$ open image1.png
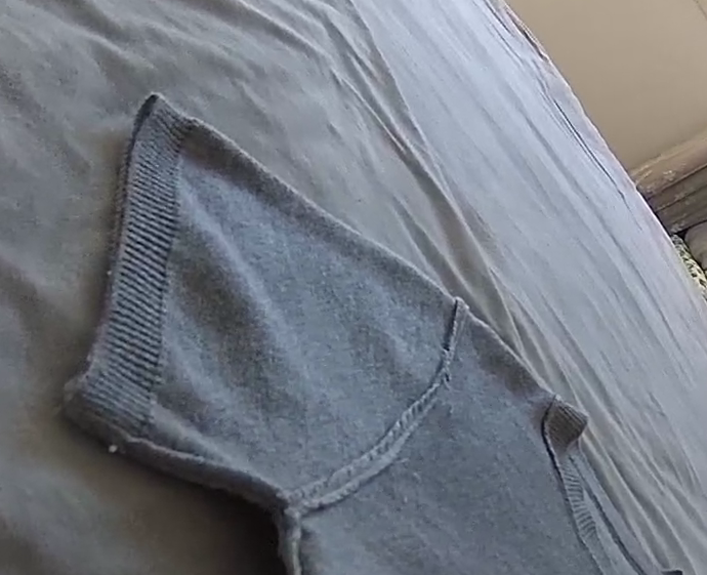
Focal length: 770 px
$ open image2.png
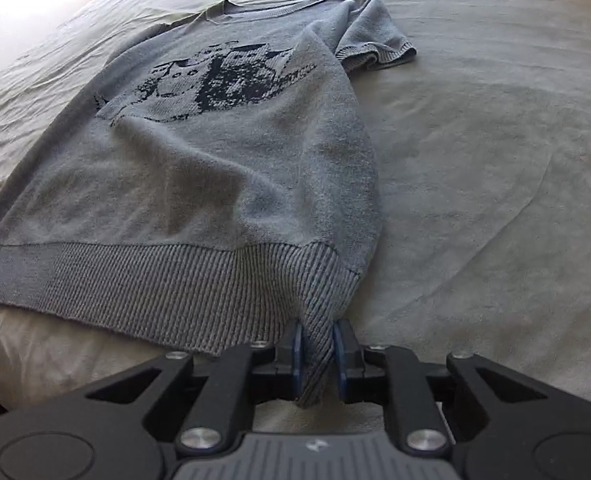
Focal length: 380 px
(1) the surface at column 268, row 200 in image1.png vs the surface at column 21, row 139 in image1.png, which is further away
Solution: surface at column 268, row 200 in image1.png
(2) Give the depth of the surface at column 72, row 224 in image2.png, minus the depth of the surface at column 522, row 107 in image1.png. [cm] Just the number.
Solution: -61.3
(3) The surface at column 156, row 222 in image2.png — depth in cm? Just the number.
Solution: 25.5
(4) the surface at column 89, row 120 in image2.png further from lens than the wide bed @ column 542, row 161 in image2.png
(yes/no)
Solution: yes
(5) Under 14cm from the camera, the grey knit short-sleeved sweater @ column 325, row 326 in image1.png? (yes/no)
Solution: no
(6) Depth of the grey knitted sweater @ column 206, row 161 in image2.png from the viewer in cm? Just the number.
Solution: 25.7
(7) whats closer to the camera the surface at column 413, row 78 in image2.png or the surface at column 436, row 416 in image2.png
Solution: surface at column 436, row 416 in image2.png
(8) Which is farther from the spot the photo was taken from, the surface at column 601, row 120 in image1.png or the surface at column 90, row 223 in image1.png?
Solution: surface at column 601, row 120 in image1.png
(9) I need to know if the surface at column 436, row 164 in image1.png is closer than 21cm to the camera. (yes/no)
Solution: no
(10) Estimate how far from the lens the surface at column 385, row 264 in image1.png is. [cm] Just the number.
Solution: 35.6
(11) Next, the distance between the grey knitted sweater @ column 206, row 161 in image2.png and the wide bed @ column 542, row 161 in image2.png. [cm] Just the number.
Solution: 23.2
